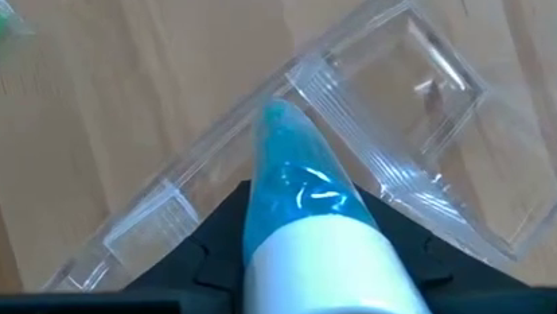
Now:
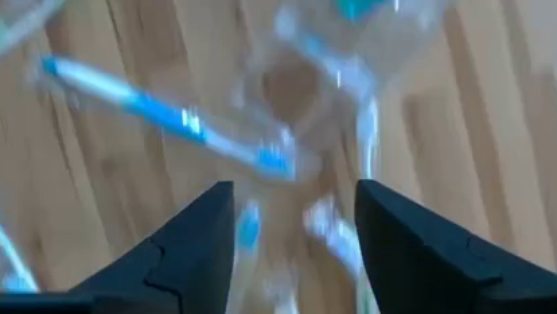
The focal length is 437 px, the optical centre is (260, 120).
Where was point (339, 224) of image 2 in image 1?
out of view
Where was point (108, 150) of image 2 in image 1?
out of view
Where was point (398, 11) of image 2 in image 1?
hidden
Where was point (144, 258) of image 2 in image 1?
on the gripper
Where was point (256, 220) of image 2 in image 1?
out of view
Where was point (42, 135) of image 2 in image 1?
out of view
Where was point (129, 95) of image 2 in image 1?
out of view
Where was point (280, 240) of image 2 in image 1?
out of view
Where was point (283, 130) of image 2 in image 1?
out of view
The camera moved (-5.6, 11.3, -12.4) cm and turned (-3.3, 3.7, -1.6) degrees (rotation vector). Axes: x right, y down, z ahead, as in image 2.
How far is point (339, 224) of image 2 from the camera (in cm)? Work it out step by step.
Same point in image 1: out of view, so can't triangulate
Estimated depth ≈ 30.7 cm
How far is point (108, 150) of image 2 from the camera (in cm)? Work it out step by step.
Same point in image 1: out of view, so can't triangulate
Estimated depth ≈ 29.8 cm
